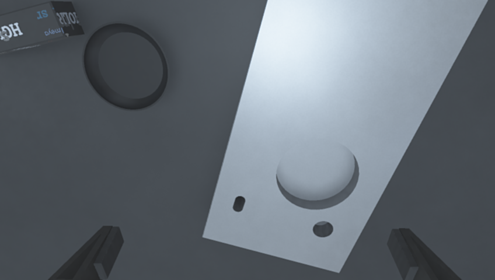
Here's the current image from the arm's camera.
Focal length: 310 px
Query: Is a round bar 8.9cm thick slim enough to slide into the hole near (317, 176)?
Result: No
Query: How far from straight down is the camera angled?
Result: Approx. 24°
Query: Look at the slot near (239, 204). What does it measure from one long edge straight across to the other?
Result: Approx. 0.7cm
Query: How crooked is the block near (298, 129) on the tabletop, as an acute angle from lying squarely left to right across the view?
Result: Approx. 75°
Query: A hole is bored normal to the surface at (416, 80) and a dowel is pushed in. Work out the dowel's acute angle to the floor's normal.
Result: Approx. 0°
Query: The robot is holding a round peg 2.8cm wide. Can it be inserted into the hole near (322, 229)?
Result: No
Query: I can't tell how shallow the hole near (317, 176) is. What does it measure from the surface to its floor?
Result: Approx. 1.1cm
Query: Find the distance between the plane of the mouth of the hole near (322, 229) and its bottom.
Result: Approx. 1.3cm
